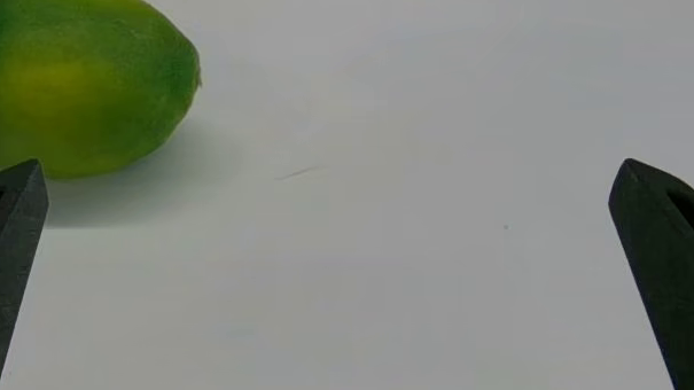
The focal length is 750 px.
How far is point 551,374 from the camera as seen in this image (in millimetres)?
255

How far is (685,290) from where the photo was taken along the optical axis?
0.370 feet

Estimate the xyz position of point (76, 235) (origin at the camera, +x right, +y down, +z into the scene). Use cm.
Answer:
(-10.2, 1.5, 27.0)

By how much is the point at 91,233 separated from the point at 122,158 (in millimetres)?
33

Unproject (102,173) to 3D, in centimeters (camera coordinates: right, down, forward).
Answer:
(-9.8, -0.9, 28.8)

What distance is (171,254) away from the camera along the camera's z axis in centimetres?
26.9

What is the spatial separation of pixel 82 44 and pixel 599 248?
0.208m

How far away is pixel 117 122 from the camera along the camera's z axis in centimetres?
27.1

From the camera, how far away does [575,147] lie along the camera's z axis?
34.0 cm

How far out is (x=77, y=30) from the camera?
0.264 meters

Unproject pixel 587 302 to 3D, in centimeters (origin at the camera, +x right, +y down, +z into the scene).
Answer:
(8.4, 3.8, 27.9)

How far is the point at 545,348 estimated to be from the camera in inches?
10.34

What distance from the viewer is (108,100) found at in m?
0.266

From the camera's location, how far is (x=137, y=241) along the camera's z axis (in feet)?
0.888

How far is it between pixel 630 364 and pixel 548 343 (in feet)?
0.089
